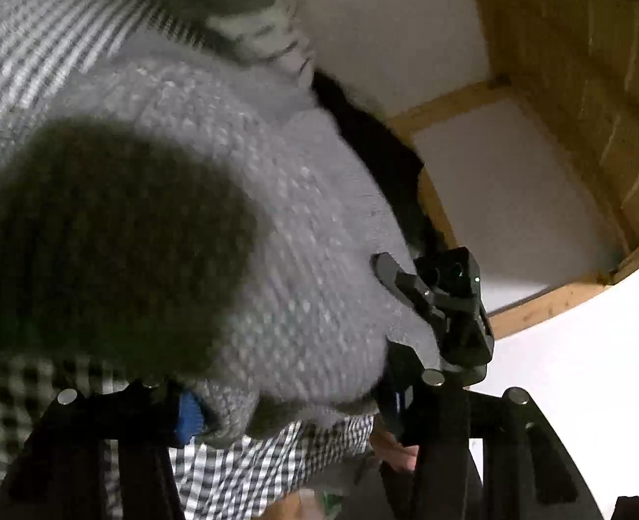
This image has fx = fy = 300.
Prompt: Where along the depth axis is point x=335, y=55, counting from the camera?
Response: approx. 1163 mm

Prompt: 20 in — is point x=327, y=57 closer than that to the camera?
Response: no

